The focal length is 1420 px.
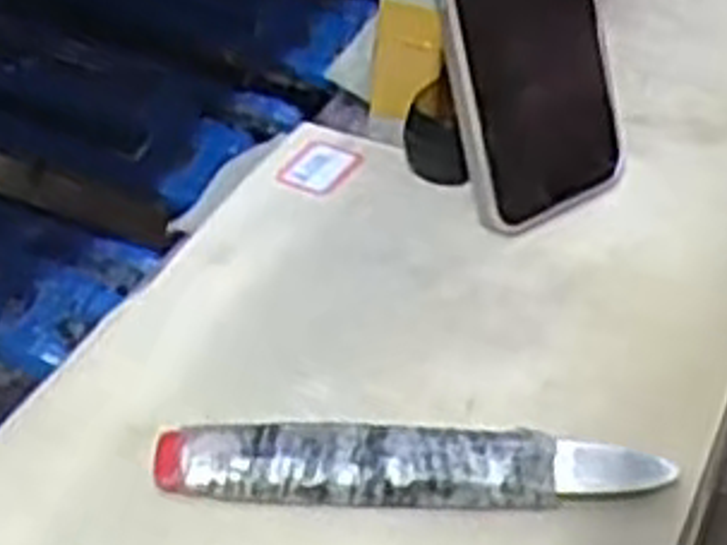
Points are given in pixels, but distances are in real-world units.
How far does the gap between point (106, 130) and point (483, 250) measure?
260 mm

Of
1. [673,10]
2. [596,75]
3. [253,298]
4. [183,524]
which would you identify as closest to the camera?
[183,524]

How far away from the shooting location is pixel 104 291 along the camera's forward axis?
63.7 centimetres

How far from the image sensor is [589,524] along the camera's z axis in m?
0.46

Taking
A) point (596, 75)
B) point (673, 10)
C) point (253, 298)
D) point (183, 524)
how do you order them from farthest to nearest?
1. point (673, 10)
2. point (596, 75)
3. point (253, 298)
4. point (183, 524)

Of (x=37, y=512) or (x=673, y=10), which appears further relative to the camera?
(x=673, y=10)

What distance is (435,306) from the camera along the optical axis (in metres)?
0.53

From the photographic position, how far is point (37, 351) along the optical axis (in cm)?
60.4

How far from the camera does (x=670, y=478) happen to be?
1.522 ft

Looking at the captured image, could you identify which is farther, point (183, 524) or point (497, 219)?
point (497, 219)

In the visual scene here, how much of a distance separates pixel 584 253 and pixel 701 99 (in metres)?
0.15

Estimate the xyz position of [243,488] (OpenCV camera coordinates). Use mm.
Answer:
(-38, 68, 452)

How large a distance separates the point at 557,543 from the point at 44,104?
1.378ft

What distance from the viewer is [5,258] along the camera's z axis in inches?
25.29

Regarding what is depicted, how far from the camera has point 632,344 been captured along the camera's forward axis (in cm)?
52.4

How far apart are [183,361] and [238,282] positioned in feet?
0.16

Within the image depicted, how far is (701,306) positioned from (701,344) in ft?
0.07

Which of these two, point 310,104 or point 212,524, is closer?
point 212,524

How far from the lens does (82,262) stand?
2.141 ft

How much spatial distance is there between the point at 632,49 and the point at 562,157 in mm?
148

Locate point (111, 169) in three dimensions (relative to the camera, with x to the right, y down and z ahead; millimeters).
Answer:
(-128, -53, 726)

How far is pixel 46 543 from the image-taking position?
0.44m

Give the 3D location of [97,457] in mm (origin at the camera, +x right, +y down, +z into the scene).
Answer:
(-88, 61, 473)
